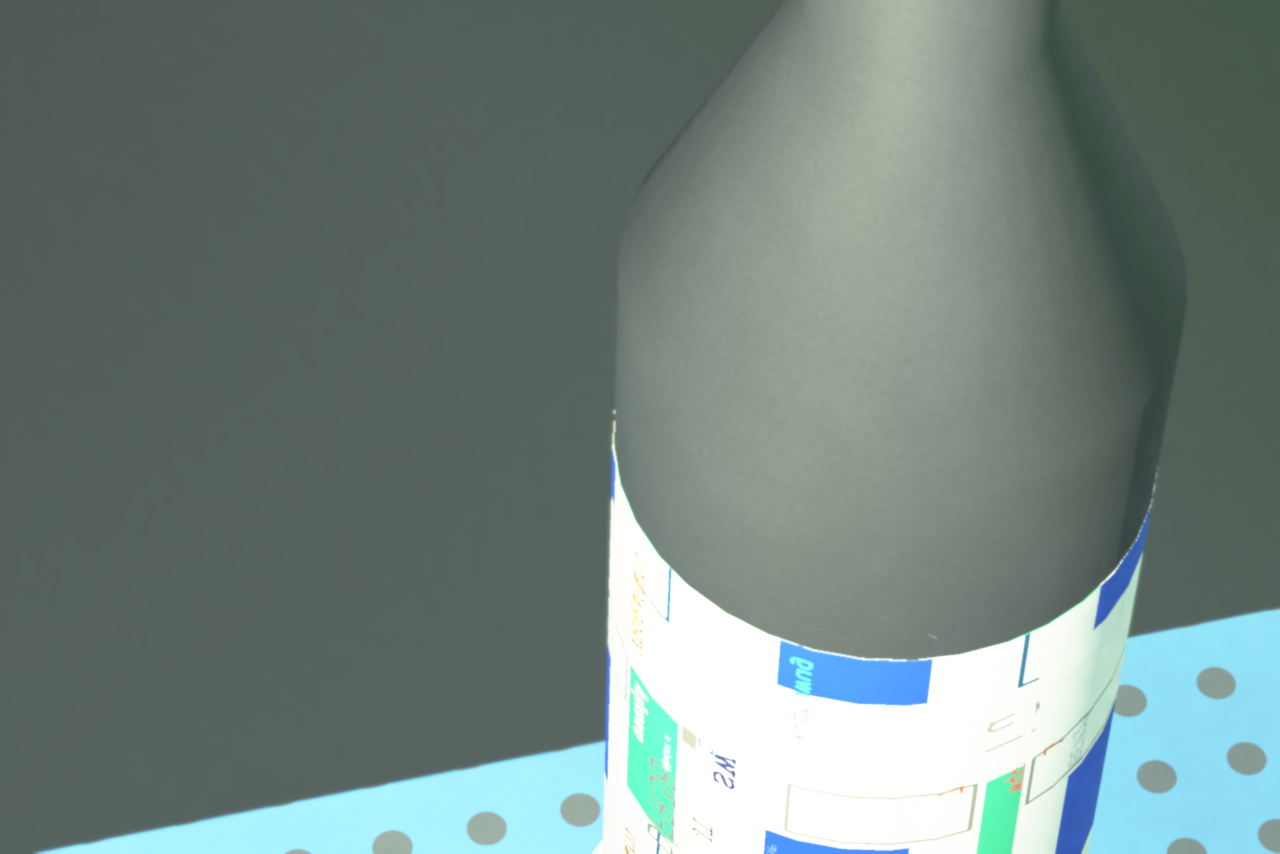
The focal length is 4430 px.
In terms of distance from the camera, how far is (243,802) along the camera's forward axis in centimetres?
189.9

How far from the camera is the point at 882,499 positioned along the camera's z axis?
0.568 metres

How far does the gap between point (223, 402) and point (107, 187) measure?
0.475 feet

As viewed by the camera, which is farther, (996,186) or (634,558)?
(634,558)

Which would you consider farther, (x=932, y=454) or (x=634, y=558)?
(x=634, y=558)

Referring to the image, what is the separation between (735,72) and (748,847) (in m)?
0.127

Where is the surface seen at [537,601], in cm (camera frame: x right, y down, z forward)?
(-4.6, 7.7, 196.8)

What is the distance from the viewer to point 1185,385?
6.735 ft

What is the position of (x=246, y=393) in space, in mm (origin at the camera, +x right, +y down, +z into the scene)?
(-181, -15, 2038)

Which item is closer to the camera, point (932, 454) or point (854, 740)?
point (932, 454)

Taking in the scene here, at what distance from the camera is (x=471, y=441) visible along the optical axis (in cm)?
202.4

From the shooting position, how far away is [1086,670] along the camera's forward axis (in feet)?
2.034

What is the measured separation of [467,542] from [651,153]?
0.820 feet

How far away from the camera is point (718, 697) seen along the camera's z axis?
2.020 ft

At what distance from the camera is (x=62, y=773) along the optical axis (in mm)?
1906

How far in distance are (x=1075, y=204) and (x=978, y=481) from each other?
38 mm

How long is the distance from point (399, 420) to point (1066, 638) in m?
1.434

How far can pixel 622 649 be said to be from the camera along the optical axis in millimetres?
639

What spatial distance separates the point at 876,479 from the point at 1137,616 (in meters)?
1.418

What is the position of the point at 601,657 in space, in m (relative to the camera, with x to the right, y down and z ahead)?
(-0.017, 0.101, 1.950)

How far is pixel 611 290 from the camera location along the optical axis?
2081 millimetres
